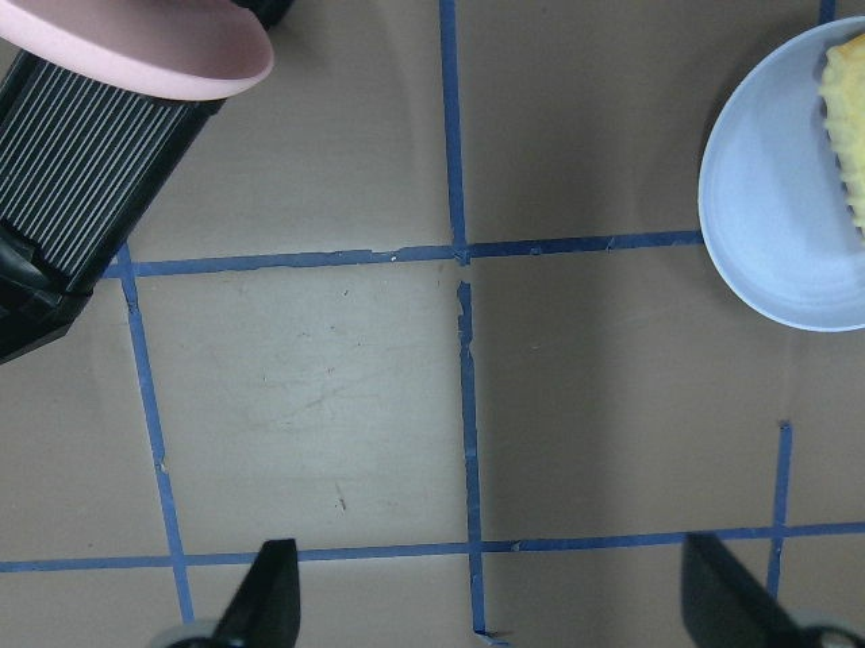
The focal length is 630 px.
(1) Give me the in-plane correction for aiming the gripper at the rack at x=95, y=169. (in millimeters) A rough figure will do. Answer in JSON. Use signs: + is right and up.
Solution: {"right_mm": -236, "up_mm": 131}
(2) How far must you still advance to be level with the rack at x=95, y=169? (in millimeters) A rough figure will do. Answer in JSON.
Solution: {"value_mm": 261}
